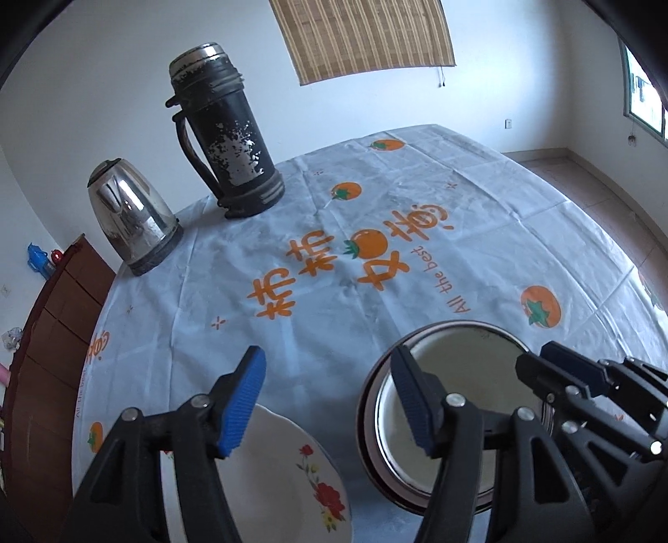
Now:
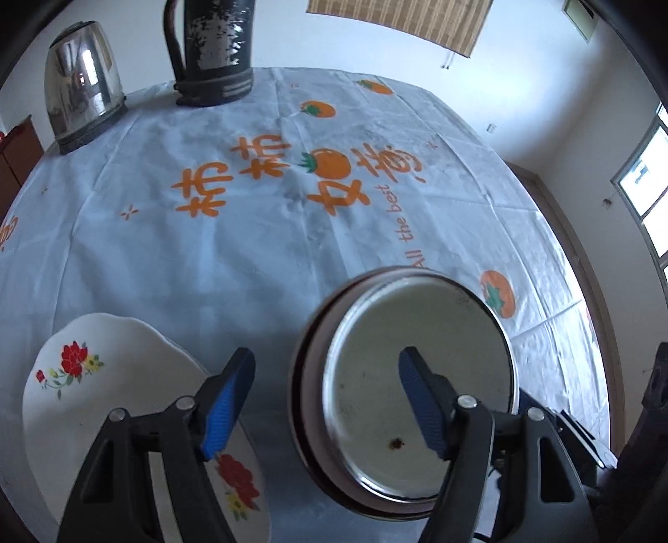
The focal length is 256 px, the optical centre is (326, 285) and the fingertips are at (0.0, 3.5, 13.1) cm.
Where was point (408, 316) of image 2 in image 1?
[444, 361]
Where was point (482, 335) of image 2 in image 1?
[511, 360]
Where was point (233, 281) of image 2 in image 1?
[315, 363]
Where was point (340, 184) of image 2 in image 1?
[382, 260]
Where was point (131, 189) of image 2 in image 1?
[214, 304]
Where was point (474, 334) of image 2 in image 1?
[505, 361]
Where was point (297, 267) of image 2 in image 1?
[362, 342]
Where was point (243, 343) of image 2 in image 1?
[329, 408]
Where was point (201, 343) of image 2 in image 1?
[298, 412]
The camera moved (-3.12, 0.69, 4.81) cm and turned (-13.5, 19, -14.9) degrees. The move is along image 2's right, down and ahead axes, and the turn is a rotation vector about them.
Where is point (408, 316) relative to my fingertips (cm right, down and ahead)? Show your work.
In image 1: (444, 361)
Lens distortion: too large to triangulate
Depth ≈ 13.2 cm
Right of the camera ≈ 4.4 cm
Down from the camera ≈ 1.7 cm
From the fingertips = (right, down, depth) − fingertips = (4.4, 1.7, 13.2) − (0.0, 3.5, 13.1) = (4.4, -1.8, 0.1) cm
Between the fingers? maybe
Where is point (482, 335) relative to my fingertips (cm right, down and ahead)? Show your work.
In image 1: (511, 360)
Lens distortion: too large to triangulate
Depth ≈ 12.3 cm
Right of the camera ≈ 8.8 cm
Down from the camera ≈ 2.8 cm
From the fingertips = (right, down, depth) − fingertips = (8.8, 2.8, 12.3) − (0.0, 3.5, 13.1) = (8.8, -0.7, -0.8) cm
Between the fingers? no
